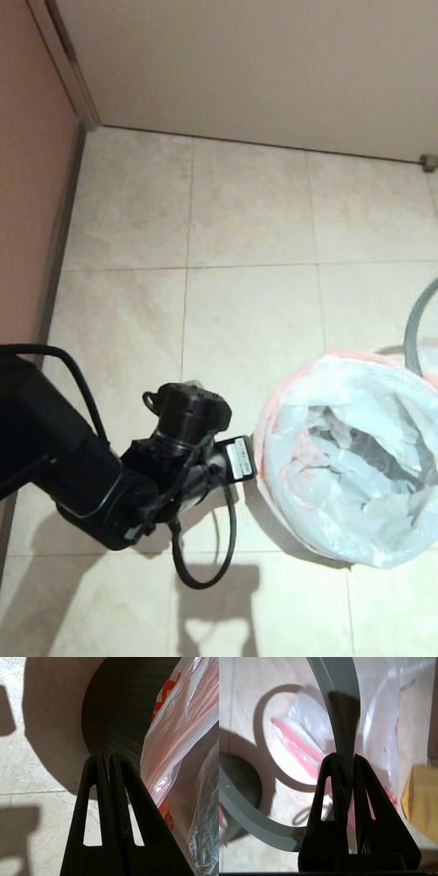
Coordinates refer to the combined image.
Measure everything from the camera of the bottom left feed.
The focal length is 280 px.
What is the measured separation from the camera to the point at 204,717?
123mm

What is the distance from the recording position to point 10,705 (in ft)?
1.071

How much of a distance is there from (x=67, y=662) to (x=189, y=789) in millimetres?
255

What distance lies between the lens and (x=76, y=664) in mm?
345

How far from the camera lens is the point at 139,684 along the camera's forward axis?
0.264 meters

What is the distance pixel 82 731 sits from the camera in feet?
1.240

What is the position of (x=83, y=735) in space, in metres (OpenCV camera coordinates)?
(-0.037, -0.042, 0.380)

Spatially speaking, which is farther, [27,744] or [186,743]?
[27,744]

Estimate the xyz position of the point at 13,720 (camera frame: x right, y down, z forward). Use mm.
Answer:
(-119, -56, 334)

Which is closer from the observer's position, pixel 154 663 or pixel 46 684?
pixel 154 663

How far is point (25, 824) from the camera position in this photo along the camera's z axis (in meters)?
0.389

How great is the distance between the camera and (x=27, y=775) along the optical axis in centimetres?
36.6

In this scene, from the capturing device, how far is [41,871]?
432mm

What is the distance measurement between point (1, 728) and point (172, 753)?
0.259 m

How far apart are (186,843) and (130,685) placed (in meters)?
0.177

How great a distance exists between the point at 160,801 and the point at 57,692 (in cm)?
24.2

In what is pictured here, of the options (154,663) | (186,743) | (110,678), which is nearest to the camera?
(186,743)
